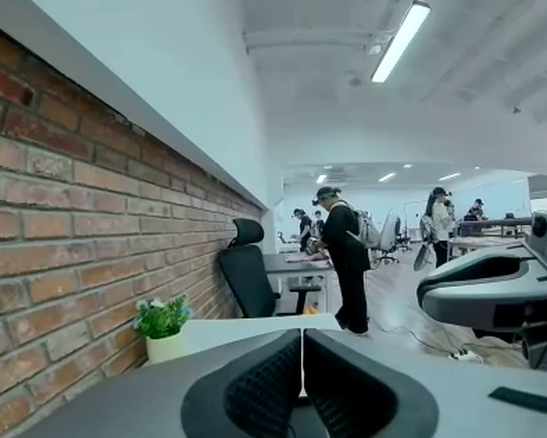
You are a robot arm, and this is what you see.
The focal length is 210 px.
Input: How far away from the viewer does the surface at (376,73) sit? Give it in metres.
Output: 2.22
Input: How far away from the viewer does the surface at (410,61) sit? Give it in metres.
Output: 2.24
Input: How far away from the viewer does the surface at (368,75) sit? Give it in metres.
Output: 2.56
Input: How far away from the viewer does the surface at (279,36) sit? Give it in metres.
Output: 1.65
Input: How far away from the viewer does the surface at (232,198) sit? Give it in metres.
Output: 1.75
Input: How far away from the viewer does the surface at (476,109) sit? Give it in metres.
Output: 2.82
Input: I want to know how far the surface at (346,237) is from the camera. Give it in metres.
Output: 1.92
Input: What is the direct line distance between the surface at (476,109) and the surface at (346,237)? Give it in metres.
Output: 4.24
